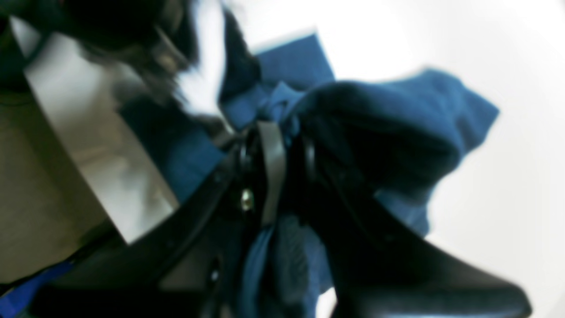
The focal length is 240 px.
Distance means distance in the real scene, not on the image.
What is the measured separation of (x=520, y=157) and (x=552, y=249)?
12.8 cm

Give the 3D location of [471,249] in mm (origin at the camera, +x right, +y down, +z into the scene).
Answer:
(213, 102, 271)

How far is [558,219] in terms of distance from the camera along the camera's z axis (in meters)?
0.30

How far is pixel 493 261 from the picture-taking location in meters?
0.28

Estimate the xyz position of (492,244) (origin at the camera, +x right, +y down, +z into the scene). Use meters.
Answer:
(0.241, 0.098, 0.276)

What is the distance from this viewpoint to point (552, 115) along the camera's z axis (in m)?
0.30

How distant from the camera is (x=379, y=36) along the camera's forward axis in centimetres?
24.2

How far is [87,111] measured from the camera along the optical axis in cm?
19.0

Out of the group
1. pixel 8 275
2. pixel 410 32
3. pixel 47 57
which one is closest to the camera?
pixel 47 57

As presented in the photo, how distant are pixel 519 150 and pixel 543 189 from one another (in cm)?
6.2

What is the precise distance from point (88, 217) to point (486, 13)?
107.0 centimetres

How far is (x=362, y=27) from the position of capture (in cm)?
23.7

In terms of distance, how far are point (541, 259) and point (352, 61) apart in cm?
33.7

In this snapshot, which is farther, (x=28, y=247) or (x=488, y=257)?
(x=28, y=247)

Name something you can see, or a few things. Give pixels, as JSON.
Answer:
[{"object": "fabric", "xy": [397, 132]}]

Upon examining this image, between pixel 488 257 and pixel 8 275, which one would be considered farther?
pixel 8 275

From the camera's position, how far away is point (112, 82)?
18.9 cm

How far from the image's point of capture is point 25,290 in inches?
10.39
